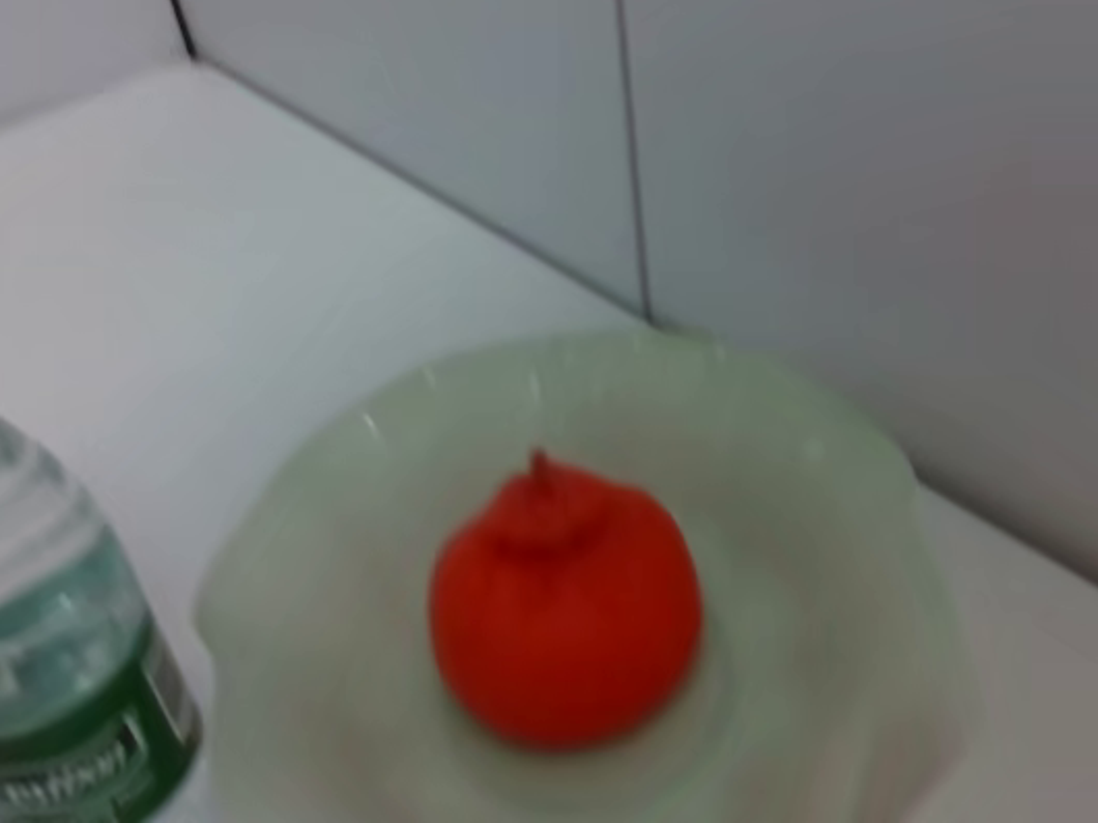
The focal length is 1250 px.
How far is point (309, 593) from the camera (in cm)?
39.4
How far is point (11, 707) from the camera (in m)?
0.304
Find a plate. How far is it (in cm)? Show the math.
Location: (854, 513)
Edge pixels: (208, 575), (937, 575)
Size in pixels = 937 - 208 = 729 px
Physical size: about 21.7 cm
Depth = focal length * physical size / size in pixels = 1250 * 21.7 / 729 = 37.2 cm
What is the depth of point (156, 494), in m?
0.489
